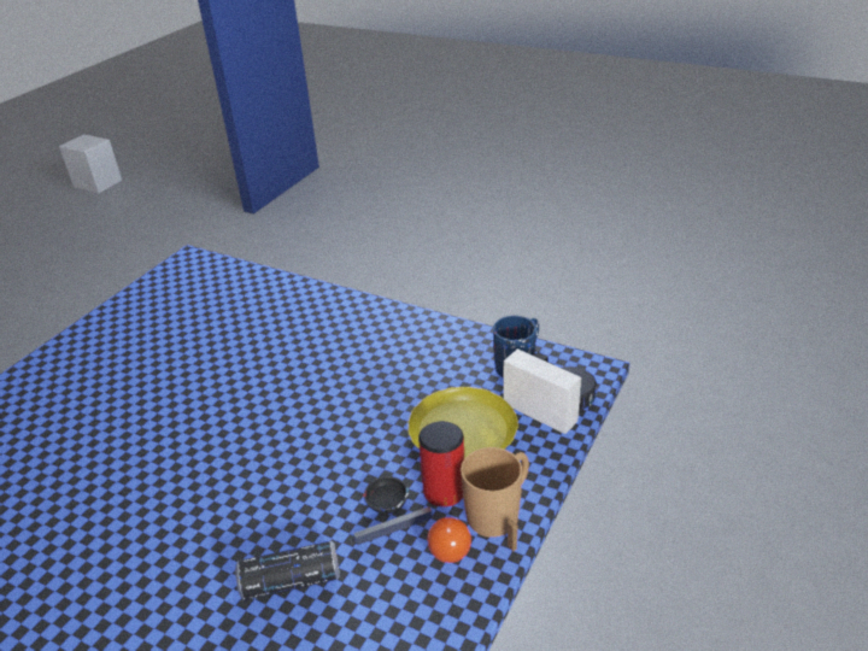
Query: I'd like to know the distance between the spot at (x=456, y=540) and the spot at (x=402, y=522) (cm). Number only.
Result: 11
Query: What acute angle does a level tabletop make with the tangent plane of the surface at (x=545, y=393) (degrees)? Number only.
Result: 90
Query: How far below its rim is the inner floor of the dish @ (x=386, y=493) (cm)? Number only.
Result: 1
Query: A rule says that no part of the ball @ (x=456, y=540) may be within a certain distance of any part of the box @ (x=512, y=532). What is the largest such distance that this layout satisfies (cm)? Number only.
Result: 5
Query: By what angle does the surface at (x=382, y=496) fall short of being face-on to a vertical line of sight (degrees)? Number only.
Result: 0
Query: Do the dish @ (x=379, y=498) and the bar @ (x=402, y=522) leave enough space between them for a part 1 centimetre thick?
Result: Yes.
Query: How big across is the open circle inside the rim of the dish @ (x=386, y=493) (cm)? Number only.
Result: 6
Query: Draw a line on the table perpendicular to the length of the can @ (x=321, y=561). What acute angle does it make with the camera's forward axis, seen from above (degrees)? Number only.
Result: 13
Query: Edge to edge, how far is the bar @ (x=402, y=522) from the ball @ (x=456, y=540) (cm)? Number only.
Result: 4
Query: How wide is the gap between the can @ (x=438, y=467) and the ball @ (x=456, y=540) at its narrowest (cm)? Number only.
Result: 5
